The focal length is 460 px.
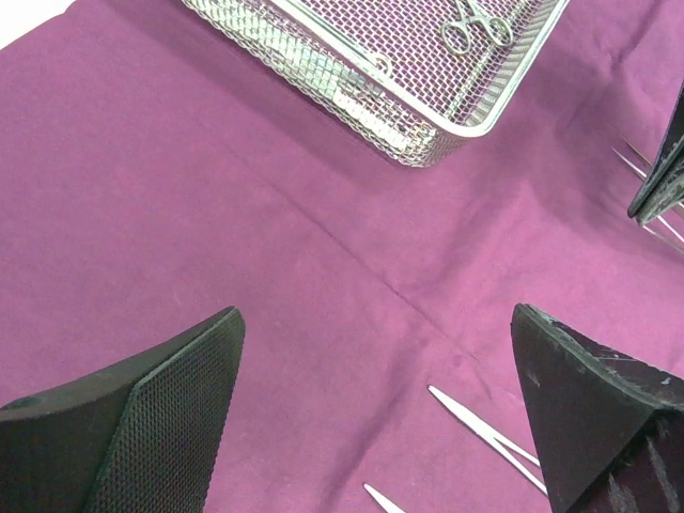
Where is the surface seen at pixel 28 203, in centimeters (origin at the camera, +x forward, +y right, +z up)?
(25.6, -16.6, 2.8)

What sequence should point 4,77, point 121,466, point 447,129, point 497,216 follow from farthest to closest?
point 497,216
point 4,77
point 447,129
point 121,466

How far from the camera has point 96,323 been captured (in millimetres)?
249

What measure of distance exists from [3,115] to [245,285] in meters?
0.16

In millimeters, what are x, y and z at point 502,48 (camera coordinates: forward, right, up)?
(365, 131, 169)

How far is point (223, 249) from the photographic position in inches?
10.81

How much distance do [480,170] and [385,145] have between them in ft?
0.26

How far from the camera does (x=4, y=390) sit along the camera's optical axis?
0.23 meters

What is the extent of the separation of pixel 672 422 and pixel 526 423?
255mm

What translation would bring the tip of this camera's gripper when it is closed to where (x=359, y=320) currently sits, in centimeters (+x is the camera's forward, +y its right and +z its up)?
(13.4, 0.0, -2.0)

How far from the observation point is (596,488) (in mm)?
87

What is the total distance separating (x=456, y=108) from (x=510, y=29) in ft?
0.32

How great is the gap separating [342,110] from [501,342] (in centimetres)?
18.6

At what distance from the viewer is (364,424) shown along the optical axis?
0.27 meters

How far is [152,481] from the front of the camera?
0.300ft

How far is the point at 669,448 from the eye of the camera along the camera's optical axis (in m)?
0.06

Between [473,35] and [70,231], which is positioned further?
[473,35]

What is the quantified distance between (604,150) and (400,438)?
28.8 centimetres

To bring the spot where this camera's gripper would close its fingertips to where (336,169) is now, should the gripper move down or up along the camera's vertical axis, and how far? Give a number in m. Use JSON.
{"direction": "up", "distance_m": 0.076}

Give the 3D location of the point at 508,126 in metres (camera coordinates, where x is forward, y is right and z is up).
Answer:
(0.349, 0.129, 0.101)

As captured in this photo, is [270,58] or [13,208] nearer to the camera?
[13,208]

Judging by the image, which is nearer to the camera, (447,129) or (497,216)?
(447,129)

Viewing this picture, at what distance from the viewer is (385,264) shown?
296 millimetres

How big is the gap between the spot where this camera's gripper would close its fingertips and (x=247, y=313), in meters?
0.14

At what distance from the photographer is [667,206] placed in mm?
306

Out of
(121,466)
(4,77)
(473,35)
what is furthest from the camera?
(473,35)

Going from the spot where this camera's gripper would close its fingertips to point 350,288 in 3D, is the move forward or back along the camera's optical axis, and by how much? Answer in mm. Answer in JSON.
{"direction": "forward", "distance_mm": 138}
